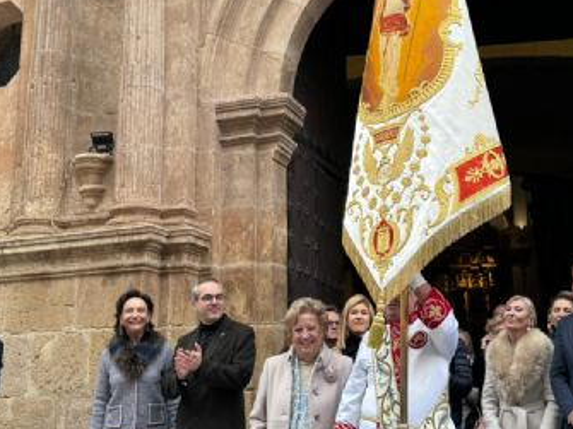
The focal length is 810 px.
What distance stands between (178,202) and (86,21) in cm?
200

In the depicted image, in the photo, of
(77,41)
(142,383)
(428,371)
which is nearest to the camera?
(428,371)

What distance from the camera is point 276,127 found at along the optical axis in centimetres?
601

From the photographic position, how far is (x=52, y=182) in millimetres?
6316

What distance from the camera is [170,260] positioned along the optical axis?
18.9 ft

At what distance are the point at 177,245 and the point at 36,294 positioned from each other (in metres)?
1.10

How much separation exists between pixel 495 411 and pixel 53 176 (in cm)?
373

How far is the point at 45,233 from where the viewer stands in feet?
20.0

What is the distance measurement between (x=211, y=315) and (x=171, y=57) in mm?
2540

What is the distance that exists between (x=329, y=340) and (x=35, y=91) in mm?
3240

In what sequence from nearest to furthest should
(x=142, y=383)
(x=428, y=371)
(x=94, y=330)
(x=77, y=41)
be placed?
(x=428, y=371)
(x=142, y=383)
(x=94, y=330)
(x=77, y=41)

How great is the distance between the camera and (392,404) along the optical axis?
332 centimetres

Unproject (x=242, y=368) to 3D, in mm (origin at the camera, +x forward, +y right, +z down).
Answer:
(4151, -220, 776)

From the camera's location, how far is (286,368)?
3.96 m

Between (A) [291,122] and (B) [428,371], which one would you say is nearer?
(B) [428,371]

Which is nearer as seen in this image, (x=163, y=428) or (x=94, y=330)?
(x=163, y=428)

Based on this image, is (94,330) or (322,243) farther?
(322,243)

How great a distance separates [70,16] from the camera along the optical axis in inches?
261

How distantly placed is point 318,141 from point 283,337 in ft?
6.96

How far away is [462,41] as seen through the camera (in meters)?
3.59

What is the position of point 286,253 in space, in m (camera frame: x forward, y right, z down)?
(5.96, 0.00, 0.29)

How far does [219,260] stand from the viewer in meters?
5.89

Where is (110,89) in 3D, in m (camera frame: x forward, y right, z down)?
(6.73, -1.42, -1.02)
